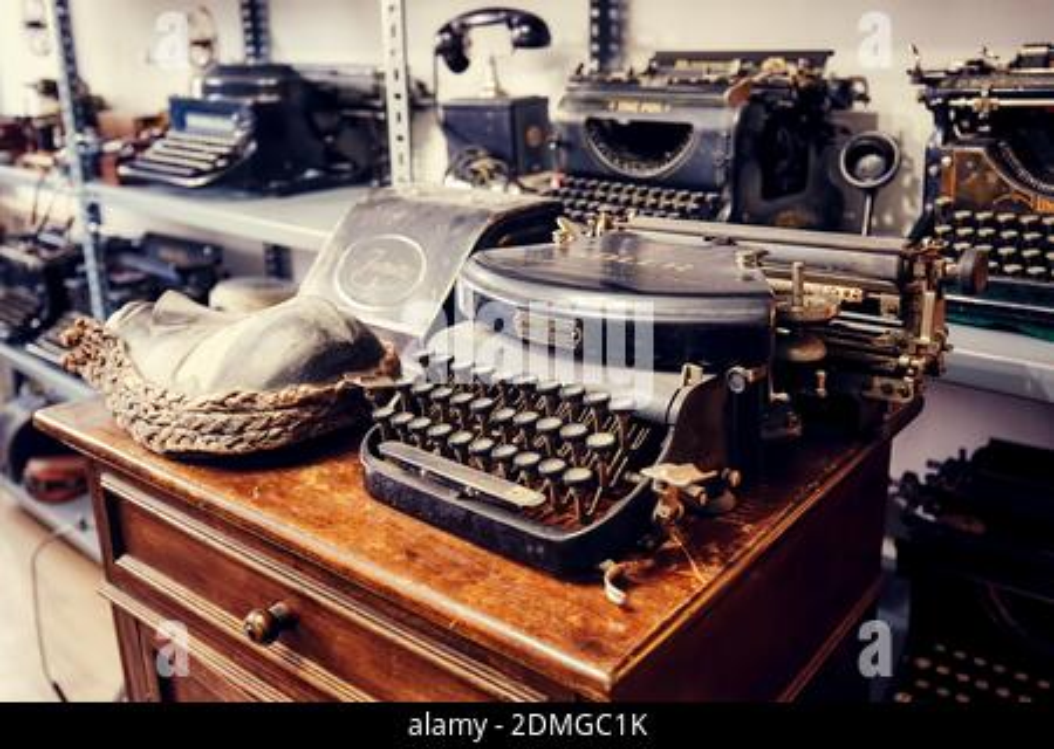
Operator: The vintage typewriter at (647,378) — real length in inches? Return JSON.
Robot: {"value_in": 16.8}
